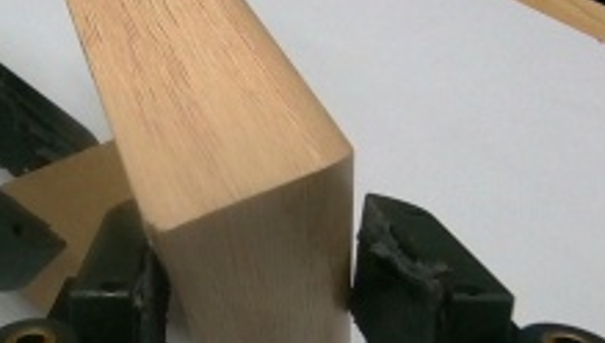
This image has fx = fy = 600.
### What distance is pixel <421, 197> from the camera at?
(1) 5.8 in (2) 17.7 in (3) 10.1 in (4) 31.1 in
3

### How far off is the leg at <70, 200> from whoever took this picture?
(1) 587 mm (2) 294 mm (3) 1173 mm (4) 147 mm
4

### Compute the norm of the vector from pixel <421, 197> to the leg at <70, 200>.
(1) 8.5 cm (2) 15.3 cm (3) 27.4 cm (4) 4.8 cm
2

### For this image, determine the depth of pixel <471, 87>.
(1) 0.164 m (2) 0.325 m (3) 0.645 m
2

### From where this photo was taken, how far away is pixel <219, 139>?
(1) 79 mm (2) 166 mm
1

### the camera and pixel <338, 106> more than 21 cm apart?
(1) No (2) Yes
2

